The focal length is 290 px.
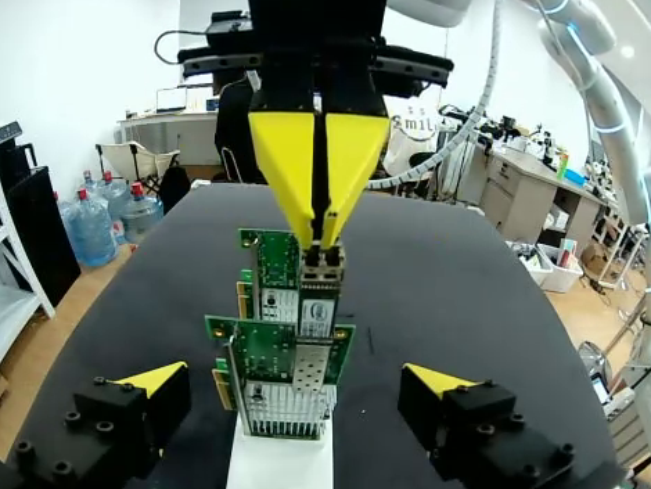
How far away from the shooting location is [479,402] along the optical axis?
0.213 ft

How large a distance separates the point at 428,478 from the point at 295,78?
294 mm

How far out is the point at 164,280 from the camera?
0.342m

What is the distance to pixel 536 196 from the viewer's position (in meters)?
1.577

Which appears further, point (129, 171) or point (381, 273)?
point (129, 171)

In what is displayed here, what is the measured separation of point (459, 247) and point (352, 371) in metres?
0.340

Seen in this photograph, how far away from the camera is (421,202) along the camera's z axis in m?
0.643

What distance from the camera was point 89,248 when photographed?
1319 millimetres

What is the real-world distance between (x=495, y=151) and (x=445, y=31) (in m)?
1.574

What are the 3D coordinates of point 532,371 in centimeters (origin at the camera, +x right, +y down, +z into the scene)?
(26.5, 15.1, 27.0)

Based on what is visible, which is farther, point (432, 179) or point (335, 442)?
point (432, 179)

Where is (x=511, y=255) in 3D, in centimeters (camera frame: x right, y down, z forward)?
(37.5, 1.6, 49.9)

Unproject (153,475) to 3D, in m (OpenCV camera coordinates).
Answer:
(-0.130, 0.181, 0.143)

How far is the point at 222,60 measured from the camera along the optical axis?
12.6 centimetres

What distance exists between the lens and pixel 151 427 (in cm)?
6.3

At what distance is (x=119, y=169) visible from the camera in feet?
5.471

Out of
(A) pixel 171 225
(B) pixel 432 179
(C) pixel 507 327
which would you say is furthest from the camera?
(B) pixel 432 179

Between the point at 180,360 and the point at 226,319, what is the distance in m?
0.182

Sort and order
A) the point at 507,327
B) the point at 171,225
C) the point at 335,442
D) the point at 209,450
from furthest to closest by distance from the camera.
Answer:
the point at 171,225 > the point at 507,327 > the point at 335,442 > the point at 209,450

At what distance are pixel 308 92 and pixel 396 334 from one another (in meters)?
0.273

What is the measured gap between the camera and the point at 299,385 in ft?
0.432

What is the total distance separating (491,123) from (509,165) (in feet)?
1.212
